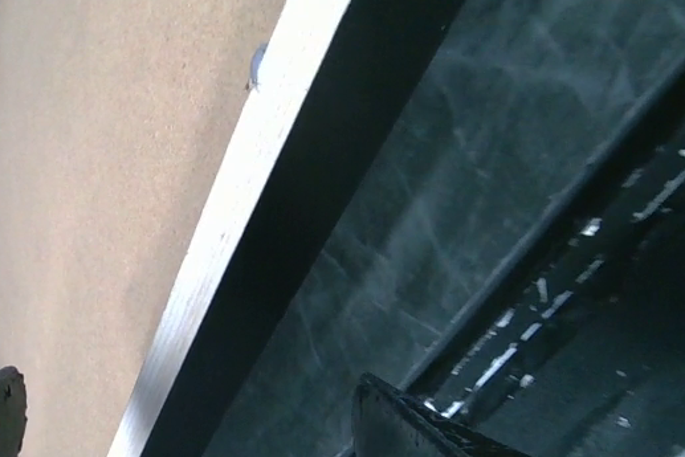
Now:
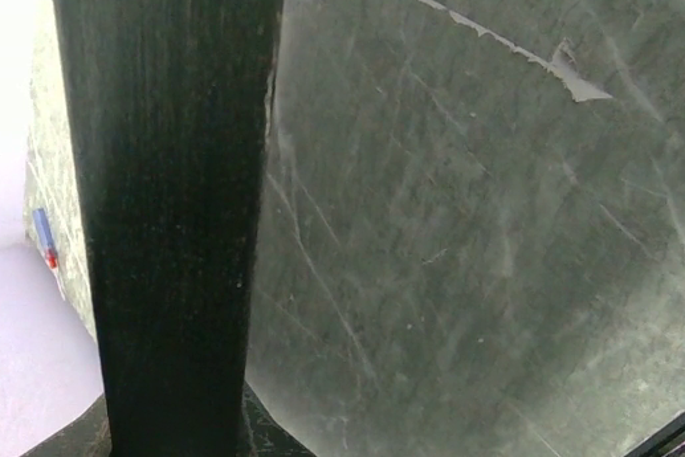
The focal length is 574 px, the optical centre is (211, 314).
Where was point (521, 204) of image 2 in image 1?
hidden
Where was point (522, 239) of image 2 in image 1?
hidden
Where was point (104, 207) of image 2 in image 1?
moved
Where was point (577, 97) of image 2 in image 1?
hidden
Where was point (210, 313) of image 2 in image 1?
moved
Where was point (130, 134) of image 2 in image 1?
moved
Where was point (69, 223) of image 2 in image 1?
out of view
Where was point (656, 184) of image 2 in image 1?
hidden
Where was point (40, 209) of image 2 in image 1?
out of view
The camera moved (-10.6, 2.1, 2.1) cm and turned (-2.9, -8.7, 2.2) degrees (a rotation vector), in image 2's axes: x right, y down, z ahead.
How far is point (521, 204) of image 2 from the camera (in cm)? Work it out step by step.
In image 1: hidden, so can't triangulate
Depth by eye ≈ 26.9 cm
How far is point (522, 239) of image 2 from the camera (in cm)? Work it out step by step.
In image 1: hidden, so can't triangulate
Depth by eye ≈ 27.3 cm
